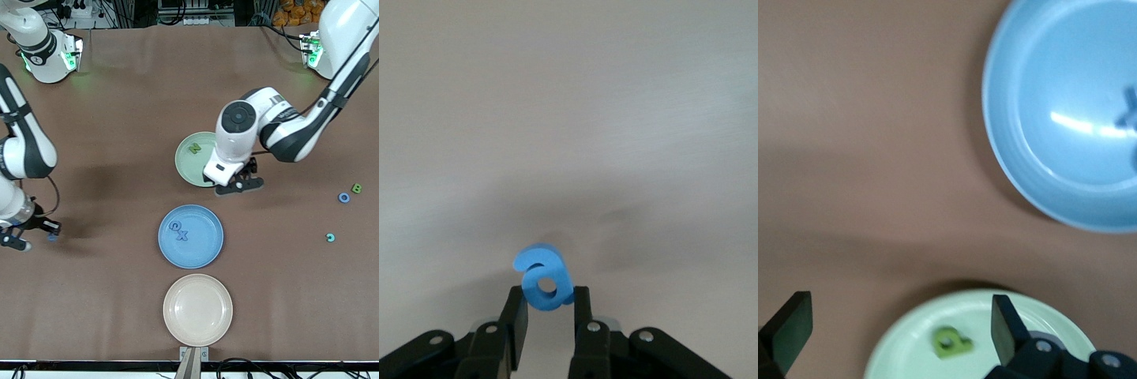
Query: Align with the blue plate at [1045, 157]: left or right?
1. right
2. left
Result: 1.
Query: What is the forward (approach-axis) distance from the jaw tips to the blue plate at [1045, 157]?
1. 12.6 centimeters
2. 8.1 centimeters
Result: 2.
